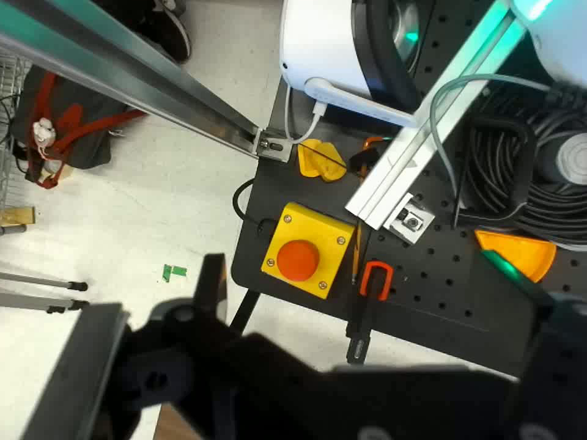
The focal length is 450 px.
Between the surface at x=576, y=338 and the surface at x=387, y=419, the one more in the foreground is the surface at x=387, y=419.
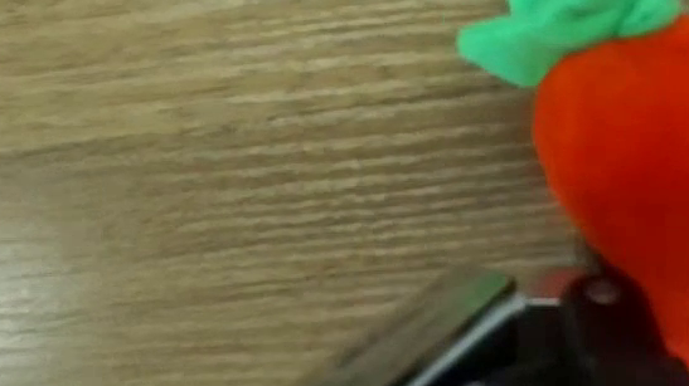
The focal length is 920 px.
Between the surface at x=277, y=150 and the surface at x=566, y=130, the one more in the foreground is the surface at x=566, y=130.
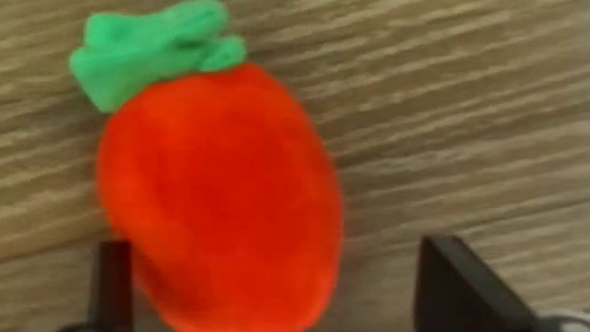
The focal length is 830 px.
Between the surface at x=102, y=319 and the surface at x=209, y=263, the one more in the foreground is the surface at x=102, y=319.
